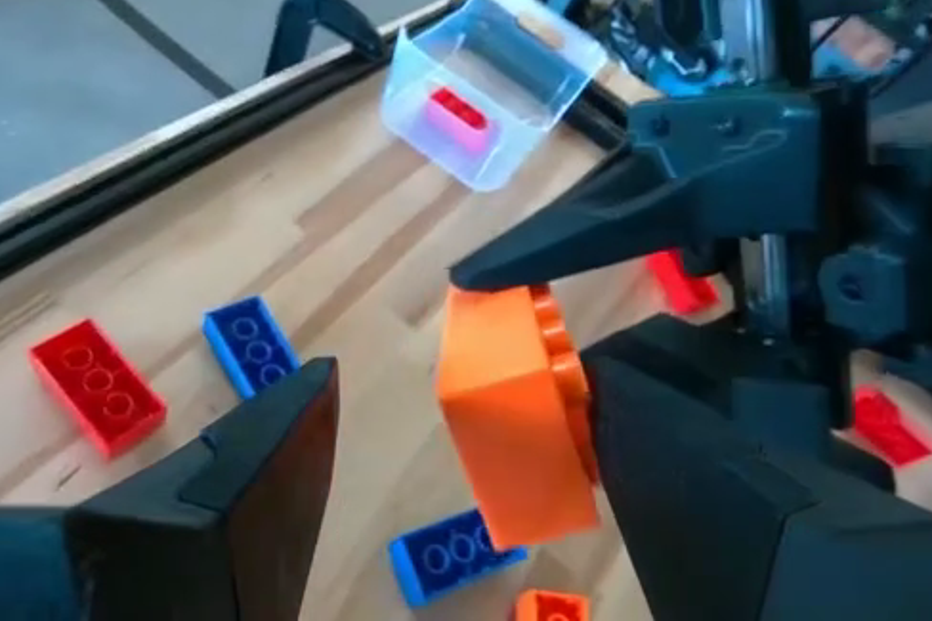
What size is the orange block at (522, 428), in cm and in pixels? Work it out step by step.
True span: about 5.5 cm
Edge pixels: (484, 293), (554, 538)
Span in pixels = sqrt((554 - 484)^2 + (538 - 293)^2) = 255 px
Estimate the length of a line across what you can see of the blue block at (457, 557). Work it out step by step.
True span: about 3.2 cm
Edge pixels: (441, 521), (469, 582)
Span in pixels = sqrt((469 - 441)^2 + (582 - 521)^2) = 67 px
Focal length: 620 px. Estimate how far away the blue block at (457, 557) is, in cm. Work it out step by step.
Distance from the camera = focal length * true span / span in pixels = 620 * 3.2 / 67 = 29.6 cm
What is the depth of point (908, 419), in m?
0.505
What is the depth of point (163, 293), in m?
0.358
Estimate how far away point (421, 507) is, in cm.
33.9
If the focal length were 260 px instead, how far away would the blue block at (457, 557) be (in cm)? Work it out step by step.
Distance from the camera = focal length * true span / span in pixels = 260 * 3.2 / 67 = 12.4 cm
